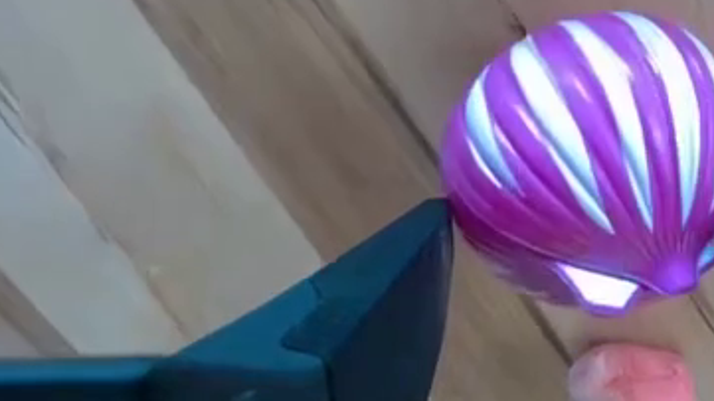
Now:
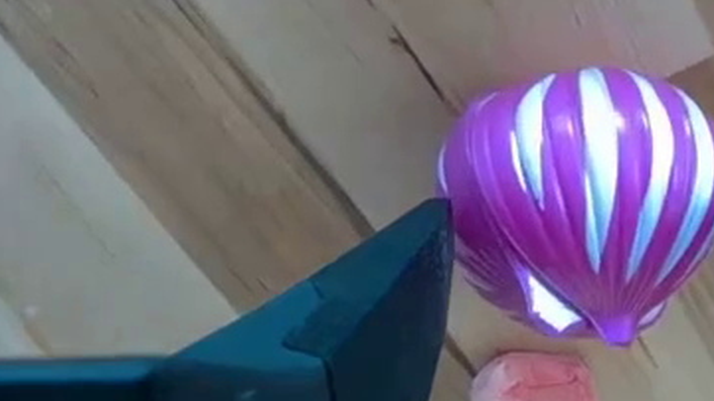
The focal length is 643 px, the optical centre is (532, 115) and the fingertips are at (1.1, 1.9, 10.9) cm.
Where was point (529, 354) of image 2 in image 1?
[627, 345]
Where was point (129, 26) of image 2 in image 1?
[257, 7]
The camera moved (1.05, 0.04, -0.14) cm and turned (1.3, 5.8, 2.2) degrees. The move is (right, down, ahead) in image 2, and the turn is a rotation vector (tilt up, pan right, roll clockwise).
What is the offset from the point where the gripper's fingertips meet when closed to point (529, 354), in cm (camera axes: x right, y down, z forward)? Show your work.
Same point in image 1: (627, 345)
Lens distortion: small
Corrected for the turn = (627, 345) rotated by (-1.3, -5.8, -2.2) degrees = (571, 357)
Disparity in x = 571 − 529 = 42 px
Pixels from centre = 571 − 532 = 39 px
Depth = (focal length × move right − pixels from centre × move ahead) / disparity = (643 × 1.05 − 39 × (-0.14)) / 42 = (675.15 − (-5.46)) / 42 = 680.61 / 42 = 16.2 cm
Right of the camera = (x − centre x) × depth / focal length = (529 − 532) × 16.2 / 643 = -0.1 cm
Down from the camera = (y − centre y) × depth / focal length = (354 − 115) × 16.2 / 643 = 6.0 cm
Offset = (right, down, depth) − fingertips = (-0.1, 6.0, 16.2) − (1.1, 1.9, 10.9) = (-1.2, 4.1, 5.3) cm
Between the fingers? no
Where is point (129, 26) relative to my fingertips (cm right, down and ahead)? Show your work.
Same point in image 1: (257, 7)
Lens distortion: too large to triangulate
Depth ≈ 13.4 cm
Right of the camera = (x − centre x) × depth / focal length = (129 − 532) × 13.4 / 643 = -8.4 cm
Down from the camera = (y − centre y) × depth / focal length = (26 − 115) × 13.4 / 643 = -1.9 cm
Offset = (right, down, depth) − fingertips = (-8.4, -1.9, 13.4) − (1.1, 1.9, 10.9) = (-9.5, -3.8, 2.5) cm
Between the fingers? no
